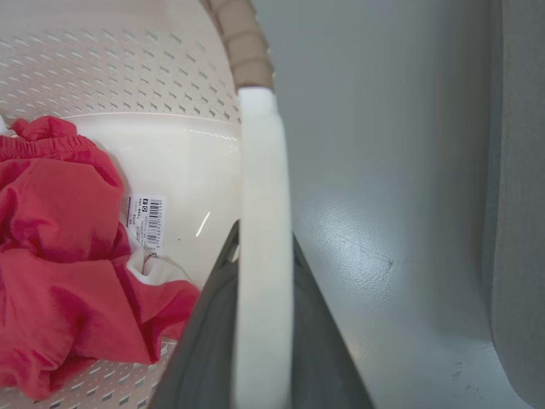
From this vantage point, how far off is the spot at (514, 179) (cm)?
24.7

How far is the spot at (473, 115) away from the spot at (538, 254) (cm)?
22.6

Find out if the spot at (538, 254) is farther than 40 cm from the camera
no

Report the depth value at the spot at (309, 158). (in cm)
37.4

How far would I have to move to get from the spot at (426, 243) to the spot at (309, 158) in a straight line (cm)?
17.4

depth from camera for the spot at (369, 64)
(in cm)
36.7

